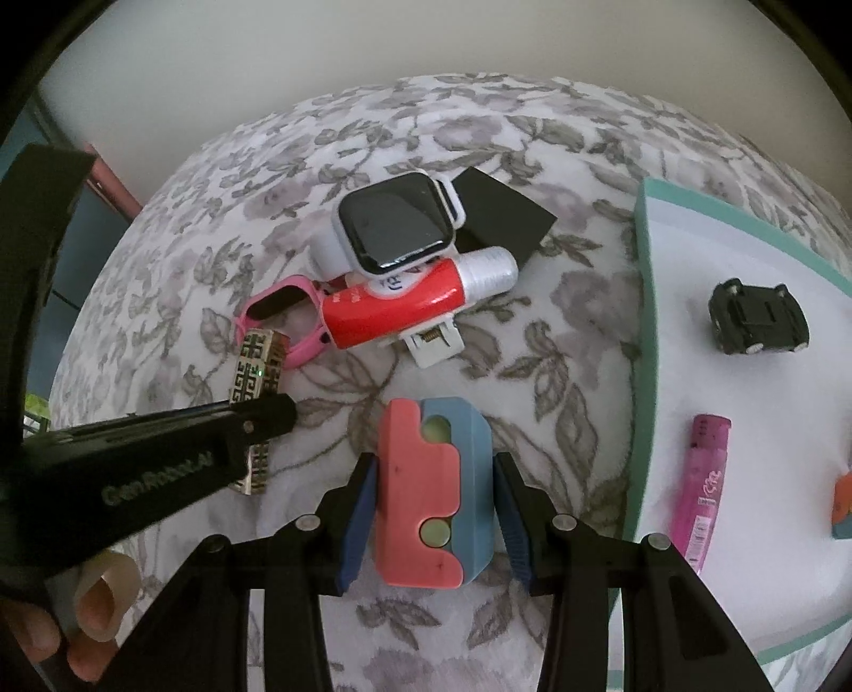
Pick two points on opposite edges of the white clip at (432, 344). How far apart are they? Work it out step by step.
Physical span ~ 2.4 cm
Edge pixels: (411, 354), (459, 333)
Span in the image = sqrt((459 - 411)**2 + (354 - 333)**2) = 52 px
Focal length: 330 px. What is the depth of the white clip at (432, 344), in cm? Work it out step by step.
Distance from the camera = focal length * physical span / span in the image = 330 * 2.4 / 52 = 15.2 cm
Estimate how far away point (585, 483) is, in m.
0.114
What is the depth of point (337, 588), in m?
0.062
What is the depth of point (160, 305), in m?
0.231
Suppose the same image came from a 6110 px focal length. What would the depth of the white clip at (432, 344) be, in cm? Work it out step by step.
Distance from the camera = focal length * physical span / span in the image = 6110 * 2.4 / 52 = 282.0 cm
